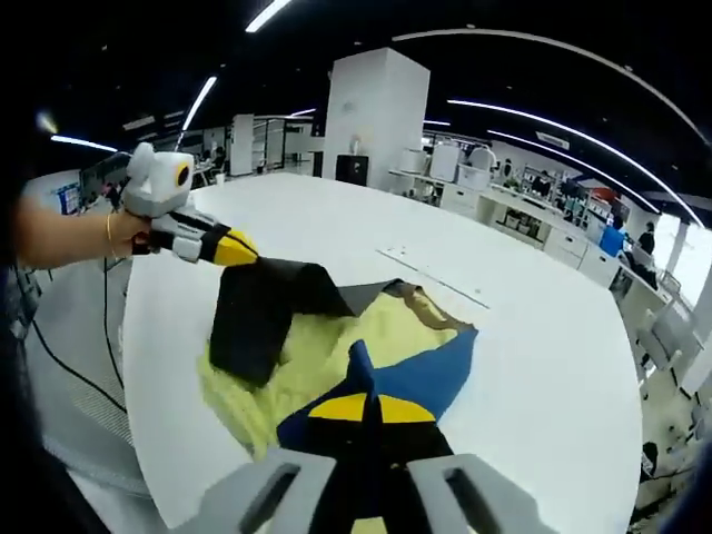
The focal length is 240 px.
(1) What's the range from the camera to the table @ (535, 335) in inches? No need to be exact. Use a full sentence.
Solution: The table @ (535, 335) has a depth from the camera of 13 inches.
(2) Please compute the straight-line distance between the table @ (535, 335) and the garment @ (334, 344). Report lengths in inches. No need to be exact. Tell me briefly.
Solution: The table @ (535, 335) and the garment @ (334, 344) are 13 inches apart.
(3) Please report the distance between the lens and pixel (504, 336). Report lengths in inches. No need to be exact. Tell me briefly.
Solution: Pixel (504, 336) is at a depth of 13 inches.
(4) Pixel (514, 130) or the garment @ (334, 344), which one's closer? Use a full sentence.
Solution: Between the garment @ (334, 344) and pixel (514, 130), the one that comes first in depth is the garment @ (334, 344).
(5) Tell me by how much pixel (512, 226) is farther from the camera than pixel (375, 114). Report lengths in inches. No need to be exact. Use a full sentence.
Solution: Relative to the camera, pixel (512, 226) is deeper than pixel (375, 114) by 58 inches.
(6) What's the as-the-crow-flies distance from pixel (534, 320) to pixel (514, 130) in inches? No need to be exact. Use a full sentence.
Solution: The vector from pixel (534, 320) to pixel (514, 130) has a length of 239 inches.
